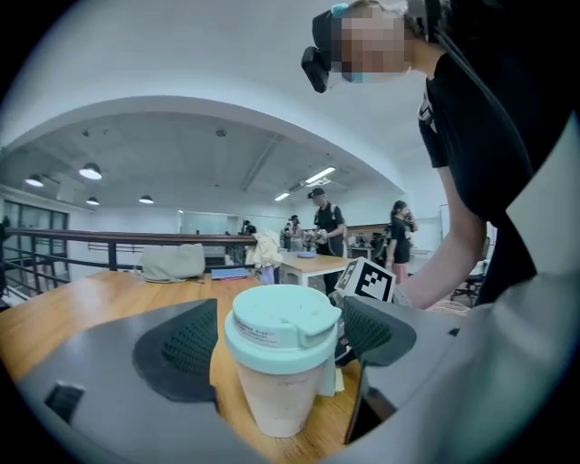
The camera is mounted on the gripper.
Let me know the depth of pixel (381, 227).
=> approx. 331.5cm
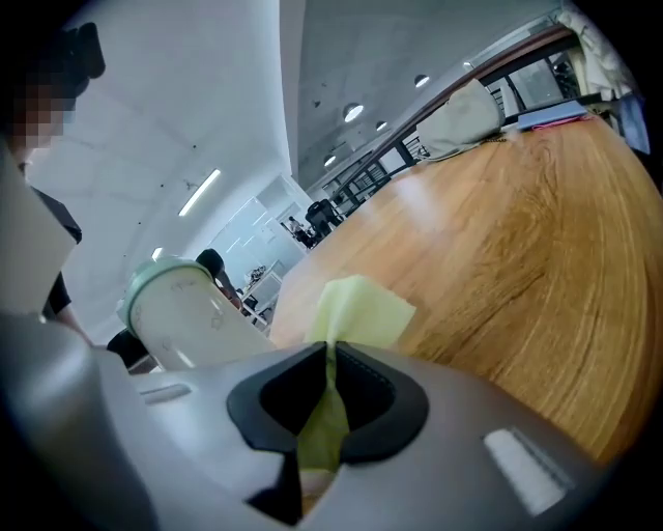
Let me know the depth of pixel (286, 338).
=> approx. 28.3cm
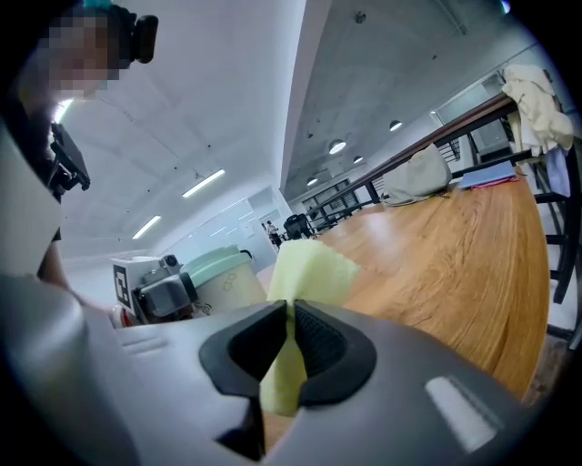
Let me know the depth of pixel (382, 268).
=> approx. 26.3cm
